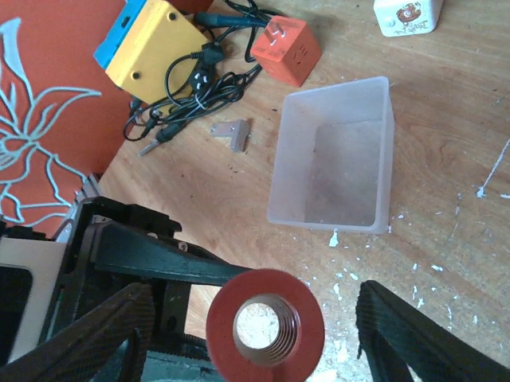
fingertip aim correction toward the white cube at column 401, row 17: Right by 6.1 in / up by 3.5 in.
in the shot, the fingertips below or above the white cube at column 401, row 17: Below.
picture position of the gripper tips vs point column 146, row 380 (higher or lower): Higher.
